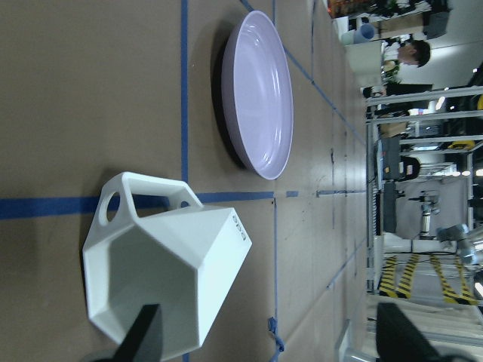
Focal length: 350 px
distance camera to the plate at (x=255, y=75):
44.6 centimeters.
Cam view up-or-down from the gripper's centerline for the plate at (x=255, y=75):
Up.
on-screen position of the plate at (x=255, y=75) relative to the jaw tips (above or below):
Above.
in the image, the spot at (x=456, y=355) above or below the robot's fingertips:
Below.
